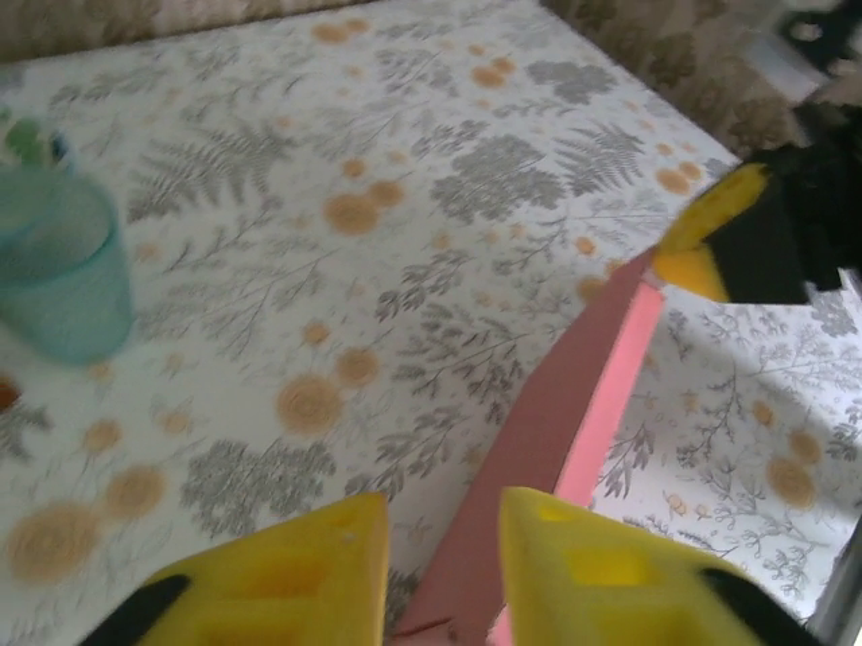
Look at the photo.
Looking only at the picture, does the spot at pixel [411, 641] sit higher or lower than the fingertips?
In the picture, the spot at pixel [411, 641] appears lower than the fingertips.
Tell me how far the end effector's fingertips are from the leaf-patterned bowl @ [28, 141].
0.399 metres away.
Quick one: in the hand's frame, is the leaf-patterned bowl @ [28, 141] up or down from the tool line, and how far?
Move the gripper 0.030 metres up.
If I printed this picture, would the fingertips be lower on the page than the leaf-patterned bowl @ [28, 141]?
Yes.
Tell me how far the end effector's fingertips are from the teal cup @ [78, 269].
0.232 metres away.
